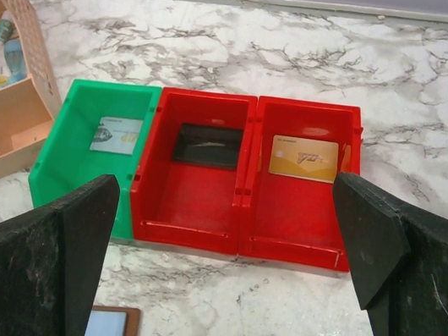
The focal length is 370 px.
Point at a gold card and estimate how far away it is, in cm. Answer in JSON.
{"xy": [303, 158], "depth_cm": 47.6}
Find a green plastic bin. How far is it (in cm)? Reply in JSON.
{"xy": [69, 164], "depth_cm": 46.4}
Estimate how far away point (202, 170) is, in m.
0.48
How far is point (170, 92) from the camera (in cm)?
45.0
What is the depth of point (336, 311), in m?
0.39
